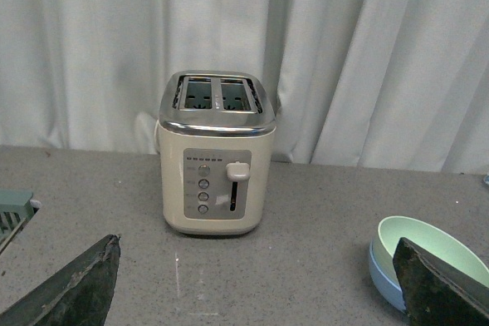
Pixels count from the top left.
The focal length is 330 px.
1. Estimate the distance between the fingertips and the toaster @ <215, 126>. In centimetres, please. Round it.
31 centimetres
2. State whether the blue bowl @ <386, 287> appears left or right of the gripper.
right
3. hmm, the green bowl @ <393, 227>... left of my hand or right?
right
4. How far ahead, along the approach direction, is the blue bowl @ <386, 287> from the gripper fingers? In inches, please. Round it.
8 inches
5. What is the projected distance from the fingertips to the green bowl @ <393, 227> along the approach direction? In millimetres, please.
270 millimetres
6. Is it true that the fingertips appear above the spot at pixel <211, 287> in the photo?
yes
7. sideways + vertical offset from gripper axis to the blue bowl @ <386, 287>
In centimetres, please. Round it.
right 18 centimetres and down 23 centimetres
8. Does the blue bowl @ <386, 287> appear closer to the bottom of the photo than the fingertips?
yes
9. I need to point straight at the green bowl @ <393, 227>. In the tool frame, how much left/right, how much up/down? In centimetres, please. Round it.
right 22 centimetres and down 20 centimetres
